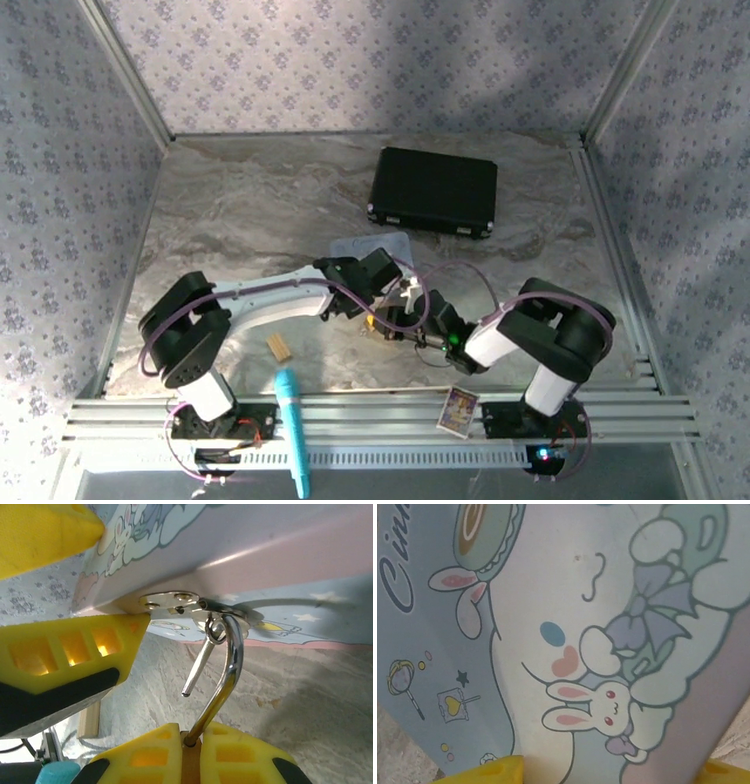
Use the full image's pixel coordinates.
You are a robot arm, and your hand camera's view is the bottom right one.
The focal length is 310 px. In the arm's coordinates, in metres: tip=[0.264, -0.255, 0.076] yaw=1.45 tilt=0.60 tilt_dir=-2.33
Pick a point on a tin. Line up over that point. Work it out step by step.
Tin: pixel (577, 586)
Going straight down, the gripper lands at: (597, 770)
Error right in the picture ≈ -0.003 m
Error up in the picture ≈ 0.054 m
Picture right, in the arm's axes = (cos(yaw), sin(yaw)) = (cos(1.45), sin(1.45)) = (0.121, 0.993)
Picture up, in the arm's axes = (-sin(yaw), cos(yaw)) = (-0.993, 0.121)
Move = error right · picture right + error up · picture up = -0.003 · (0.121, 0.993) + 0.054 · (-0.993, 0.121) = (-0.054, 0.004) m
Goal = tip + move = (0.264, -0.255) + (-0.054, 0.004) = (0.210, -0.251) m
Distance to move = √((-0.054)² + 0.004²) = 0.054 m
Lined up to begin with (within 0.02 m)? 0.054 ≥ 0.02, so no
